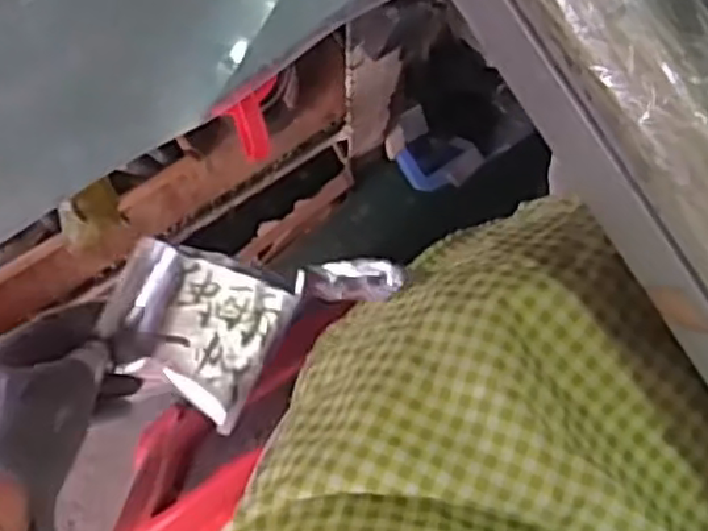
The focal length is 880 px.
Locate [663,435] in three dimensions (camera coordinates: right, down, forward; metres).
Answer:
(0.138, 0.075, 0.383)

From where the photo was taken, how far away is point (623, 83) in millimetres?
247

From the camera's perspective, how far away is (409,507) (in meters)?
0.361

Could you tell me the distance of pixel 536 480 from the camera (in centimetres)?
34.2

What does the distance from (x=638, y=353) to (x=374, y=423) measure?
121mm

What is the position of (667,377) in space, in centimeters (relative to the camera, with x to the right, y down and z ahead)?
(14.0, 5.0, 38.3)

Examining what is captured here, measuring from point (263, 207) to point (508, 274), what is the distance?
0.481m

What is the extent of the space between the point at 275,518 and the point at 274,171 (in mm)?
336

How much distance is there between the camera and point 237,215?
854 mm

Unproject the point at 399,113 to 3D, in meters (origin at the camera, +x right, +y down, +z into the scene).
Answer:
(0.045, -0.147, 0.837)

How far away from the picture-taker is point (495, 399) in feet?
1.167

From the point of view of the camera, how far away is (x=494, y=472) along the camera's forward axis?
1.125 feet

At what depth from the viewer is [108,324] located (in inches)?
19.77

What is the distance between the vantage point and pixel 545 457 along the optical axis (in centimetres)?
34.3

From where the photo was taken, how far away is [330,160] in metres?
0.819
